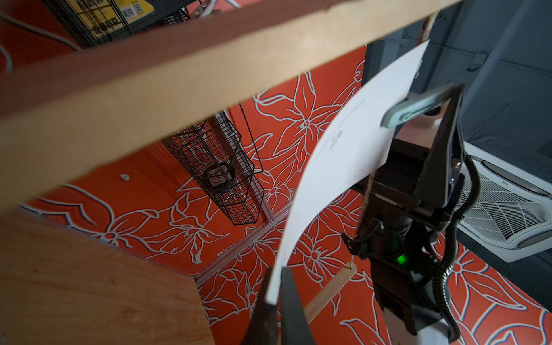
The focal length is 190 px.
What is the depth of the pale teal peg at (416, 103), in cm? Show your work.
Physical span ≈ 1.4 cm
Opposite edges: (412, 94), (421, 114)
Apparent span = √((421 − 412)² + (114 − 94)²) = 22 px
Distance from the camera = focal length × physical span / apparent span = 190 × 1.4 / 22 = 12.1 cm
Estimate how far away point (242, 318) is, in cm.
75.1
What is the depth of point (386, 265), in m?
0.27
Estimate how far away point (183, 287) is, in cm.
66.8
